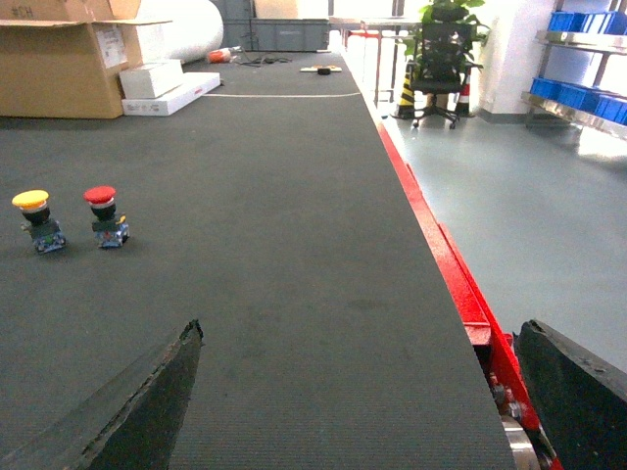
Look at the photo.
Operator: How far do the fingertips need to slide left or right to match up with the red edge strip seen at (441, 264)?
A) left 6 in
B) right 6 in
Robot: B) right 6 in
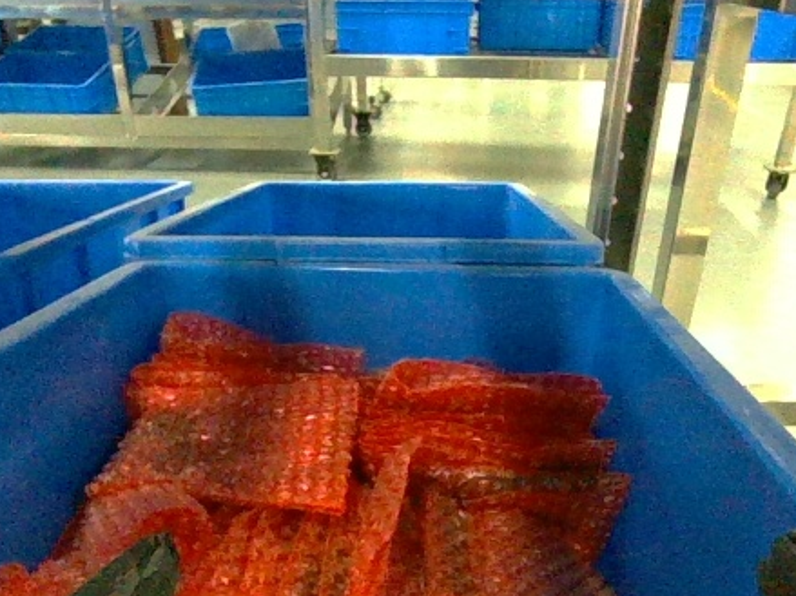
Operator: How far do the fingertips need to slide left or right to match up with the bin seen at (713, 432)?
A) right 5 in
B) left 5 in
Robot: A) right 5 in
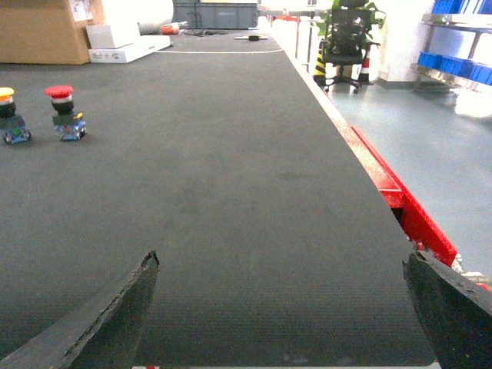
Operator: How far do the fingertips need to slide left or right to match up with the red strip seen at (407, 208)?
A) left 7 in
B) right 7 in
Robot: B) right 7 in
